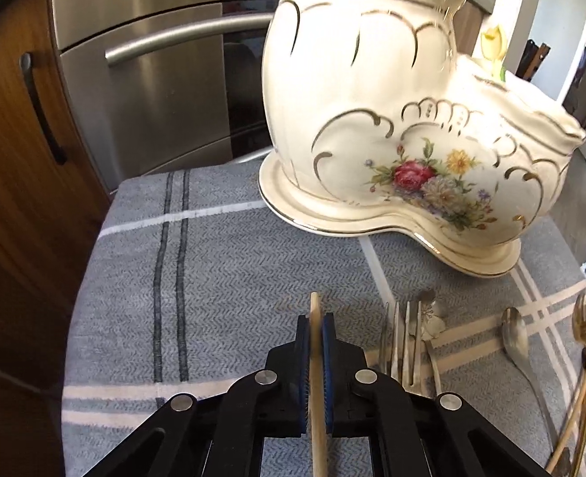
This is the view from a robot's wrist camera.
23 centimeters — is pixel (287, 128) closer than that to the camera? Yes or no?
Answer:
Yes
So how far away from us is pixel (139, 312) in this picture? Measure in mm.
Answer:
134 millimeters
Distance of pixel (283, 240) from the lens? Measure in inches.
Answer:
6.5 inches
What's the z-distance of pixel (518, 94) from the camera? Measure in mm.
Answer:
100 millimeters
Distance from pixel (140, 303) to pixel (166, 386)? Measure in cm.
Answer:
5.1 centimeters
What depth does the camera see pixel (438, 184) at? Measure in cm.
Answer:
11.0 centimeters
